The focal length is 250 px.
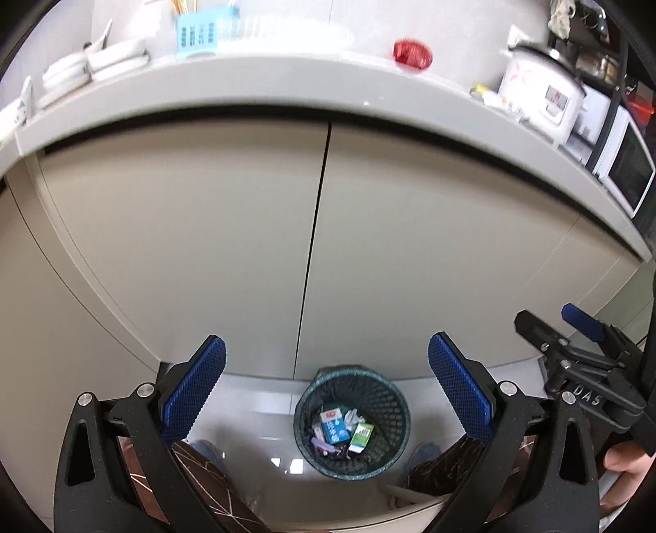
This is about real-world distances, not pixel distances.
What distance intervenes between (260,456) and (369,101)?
0.856 meters

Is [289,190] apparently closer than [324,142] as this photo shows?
No

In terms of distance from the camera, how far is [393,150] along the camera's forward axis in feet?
0.638

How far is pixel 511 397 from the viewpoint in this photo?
57 millimetres

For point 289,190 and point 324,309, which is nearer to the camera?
point 289,190

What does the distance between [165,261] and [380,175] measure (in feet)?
0.946

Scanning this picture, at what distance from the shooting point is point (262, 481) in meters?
0.543

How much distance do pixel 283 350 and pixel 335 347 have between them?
0.368 feet

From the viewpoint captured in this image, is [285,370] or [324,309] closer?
[324,309]

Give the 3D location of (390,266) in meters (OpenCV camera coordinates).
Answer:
(0.081, -0.004, 0.309)

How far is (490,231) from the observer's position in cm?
26.1

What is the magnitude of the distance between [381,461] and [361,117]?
646mm

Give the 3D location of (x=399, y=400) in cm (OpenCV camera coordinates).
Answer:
(18.3, 32.3, 54.3)

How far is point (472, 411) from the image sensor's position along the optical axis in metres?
0.066

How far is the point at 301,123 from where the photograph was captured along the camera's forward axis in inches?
6.94

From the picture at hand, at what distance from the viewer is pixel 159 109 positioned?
0.137 meters

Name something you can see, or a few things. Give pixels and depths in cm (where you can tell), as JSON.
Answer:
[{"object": "blue milk carton", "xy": [335, 427], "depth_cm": 66.0}, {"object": "cabinet doors", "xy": [205, 245], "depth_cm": 27.4}, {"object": "grey countertop", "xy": [287, 86], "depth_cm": 13.7}, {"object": "white rice cooker", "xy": [542, 99]}, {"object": "dark green mesh trash basket", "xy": [391, 396]}, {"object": "blue holder", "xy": [197, 34]}]

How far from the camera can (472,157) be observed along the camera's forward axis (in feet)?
0.631
